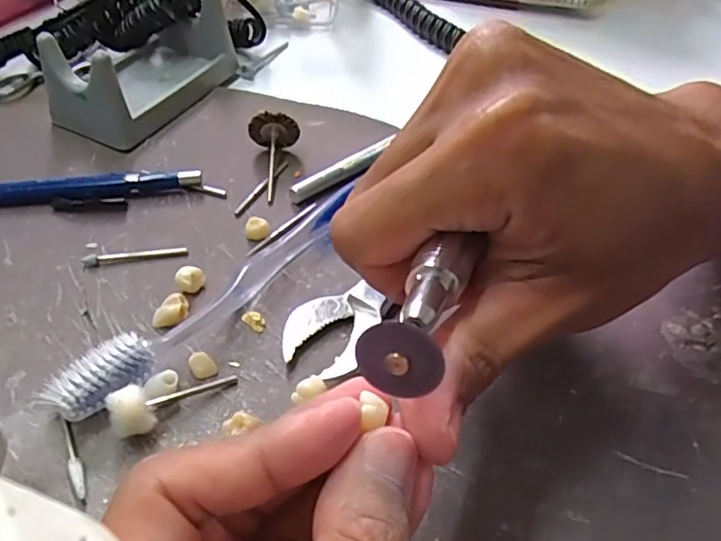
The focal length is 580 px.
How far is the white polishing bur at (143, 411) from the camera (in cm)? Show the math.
Opposite edges: (106, 400), (236, 384)
Real span across the line of sight: about 4.4 cm
Span in the image = sqrt((236 - 106)^2 + (400 - 384)^2) = 131 px
Depth = focal length * real span / span in the image = 580 * 4.4 / 131 = 19.5 cm
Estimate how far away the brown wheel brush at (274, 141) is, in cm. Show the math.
Opposite edges: (251, 119), (273, 201)
Real span across the line of sight: about 3.9 cm
Span in the image = sqrt((273 - 251)^2 + (201 - 119)^2) = 85 px
Depth = focal length * real span / span in the image = 580 * 3.9 / 85 = 26.6 cm
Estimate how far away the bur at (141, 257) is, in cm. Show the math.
Opposite edges: (81, 261), (188, 254)
Real span across the line of sight: about 4.4 cm
Span in the image = sqrt((188 - 81)^2 + (261 - 254)^2) = 107 px
Depth = focal length * real span / span in the image = 580 * 4.4 / 107 = 23.9 cm
